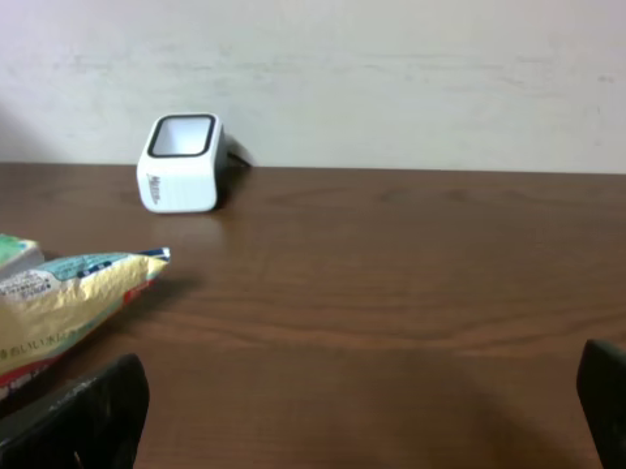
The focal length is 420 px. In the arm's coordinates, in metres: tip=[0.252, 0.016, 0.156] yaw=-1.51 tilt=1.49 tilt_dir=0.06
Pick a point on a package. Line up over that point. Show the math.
Package: pixel (11, 326)
Spot straight below the gripper: below the picture
Offset right in the picture ~ -0.205 m
Offset up in the picture ~ 0.124 m
Picture right, in the arm's axes = (cos(yaw), sin(yaw)) = (cos(-1.51), sin(-1.51)) = (0.061, -0.998)
Picture up, in the arm's axes = (-sin(yaw), cos(yaw)) = (0.998, 0.061)
Move = offset right * picture right + offset up * picture up = -0.205 * (0.061, -0.998) + 0.124 * (0.998, 0.061) = (0.111, 0.212) m
New position = tip + move = (0.252, 0.016) + (0.111, 0.212) = (0.363, 0.228) m
Length of the move = sqrt(0.111**2 + 0.212**2) = 0.239 m
Lined up before moving (within 0.02 m)? 0.239 >= 0.02, so no
